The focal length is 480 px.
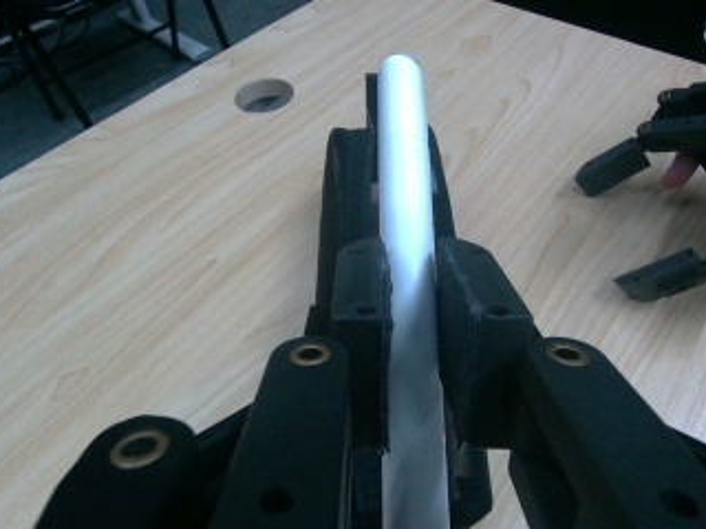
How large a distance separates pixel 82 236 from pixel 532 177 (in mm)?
306

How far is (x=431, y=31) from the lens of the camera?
44.9 centimetres

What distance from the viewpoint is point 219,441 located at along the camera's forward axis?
68mm

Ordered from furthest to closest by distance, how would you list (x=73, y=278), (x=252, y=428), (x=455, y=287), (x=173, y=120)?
(x=173, y=120) → (x=73, y=278) → (x=455, y=287) → (x=252, y=428)

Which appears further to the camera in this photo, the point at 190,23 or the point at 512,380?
the point at 190,23

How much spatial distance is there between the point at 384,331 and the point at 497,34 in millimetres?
444

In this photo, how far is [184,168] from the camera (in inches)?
14.03

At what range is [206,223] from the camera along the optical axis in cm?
32.1

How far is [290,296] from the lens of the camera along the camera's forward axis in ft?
0.922

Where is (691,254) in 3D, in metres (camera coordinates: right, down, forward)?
(0.167, -0.005, 0.230)

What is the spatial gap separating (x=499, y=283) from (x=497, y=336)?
0.013 m

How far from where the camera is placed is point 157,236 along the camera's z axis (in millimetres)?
317

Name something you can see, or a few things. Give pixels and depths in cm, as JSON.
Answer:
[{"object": "case", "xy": [343, 188], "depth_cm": 24.2}, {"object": "white tube", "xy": [407, 166], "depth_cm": 12.1}]

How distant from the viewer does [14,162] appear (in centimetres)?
137.2

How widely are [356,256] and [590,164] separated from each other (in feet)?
0.842

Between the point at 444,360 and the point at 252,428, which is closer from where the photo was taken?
the point at 252,428

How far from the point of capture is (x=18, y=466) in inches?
9.19

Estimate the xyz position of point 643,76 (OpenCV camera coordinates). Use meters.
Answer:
(0.239, -0.156, 0.385)
